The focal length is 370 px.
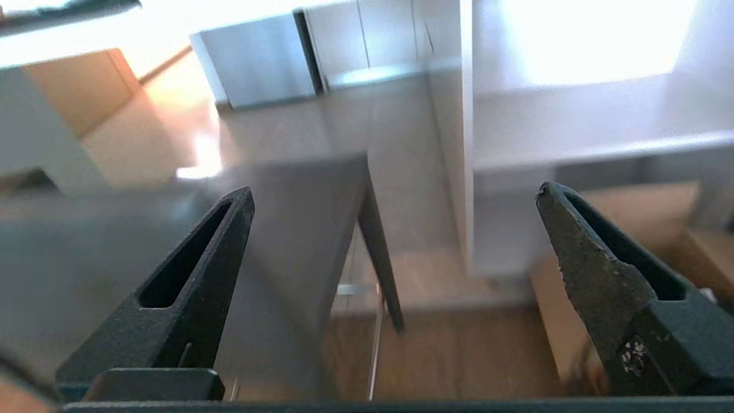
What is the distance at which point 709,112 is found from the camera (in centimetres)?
72.1

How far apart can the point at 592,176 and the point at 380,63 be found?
1607 millimetres

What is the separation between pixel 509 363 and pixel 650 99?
2.205 ft

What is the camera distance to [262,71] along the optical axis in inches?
91.24

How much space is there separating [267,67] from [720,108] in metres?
2.17

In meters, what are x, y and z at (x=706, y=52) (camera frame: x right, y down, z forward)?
(0.725, -0.337, 0.775)

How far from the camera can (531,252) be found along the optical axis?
947 millimetres

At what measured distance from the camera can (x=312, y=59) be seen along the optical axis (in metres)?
2.32

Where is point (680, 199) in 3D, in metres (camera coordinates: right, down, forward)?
(0.637, -0.021, 0.740)

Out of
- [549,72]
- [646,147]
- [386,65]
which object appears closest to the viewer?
[646,147]

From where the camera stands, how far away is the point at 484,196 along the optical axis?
1.16 m

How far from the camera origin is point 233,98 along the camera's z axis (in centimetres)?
245.4

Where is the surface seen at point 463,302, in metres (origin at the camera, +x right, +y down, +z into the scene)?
(0.264, 0.254, 1.013)

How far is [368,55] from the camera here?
2.30 meters

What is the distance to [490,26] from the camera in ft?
2.87

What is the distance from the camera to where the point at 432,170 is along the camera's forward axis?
4.952ft

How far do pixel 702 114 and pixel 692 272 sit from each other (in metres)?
0.32

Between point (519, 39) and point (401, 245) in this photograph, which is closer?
point (519, 39)

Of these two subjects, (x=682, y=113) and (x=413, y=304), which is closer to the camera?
(x=682, y=113)

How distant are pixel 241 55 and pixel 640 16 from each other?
2077mm

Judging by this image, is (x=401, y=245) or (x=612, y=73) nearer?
(x=612, y=73)

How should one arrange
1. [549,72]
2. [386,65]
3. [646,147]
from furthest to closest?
1. [386,65]
2. [549,72]
3. [646,147]

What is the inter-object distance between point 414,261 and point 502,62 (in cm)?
61.4
